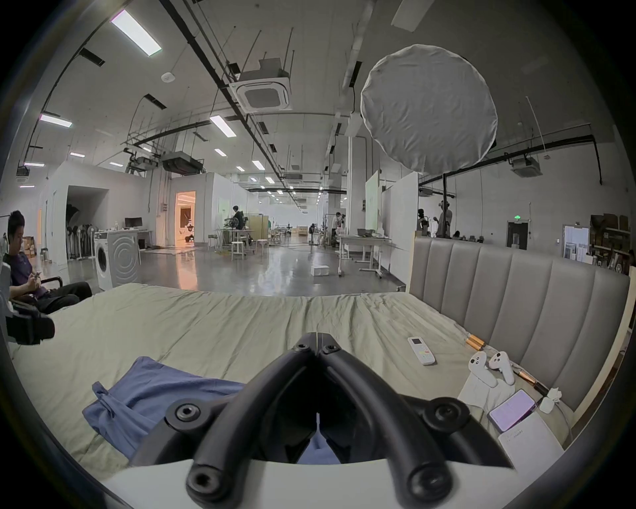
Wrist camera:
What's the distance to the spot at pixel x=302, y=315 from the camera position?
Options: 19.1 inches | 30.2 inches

30.2 inches

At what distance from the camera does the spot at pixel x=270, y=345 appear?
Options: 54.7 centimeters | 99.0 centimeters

54.7 centimeters

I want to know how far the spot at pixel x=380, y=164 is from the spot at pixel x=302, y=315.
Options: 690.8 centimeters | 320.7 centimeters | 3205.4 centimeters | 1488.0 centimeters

690.8 centimeters

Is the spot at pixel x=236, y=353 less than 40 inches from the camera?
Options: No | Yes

Yes

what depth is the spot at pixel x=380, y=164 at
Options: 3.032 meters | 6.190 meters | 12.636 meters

6.190 meters

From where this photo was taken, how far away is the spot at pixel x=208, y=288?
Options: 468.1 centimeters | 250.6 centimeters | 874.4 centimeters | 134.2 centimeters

250.6 centimeters

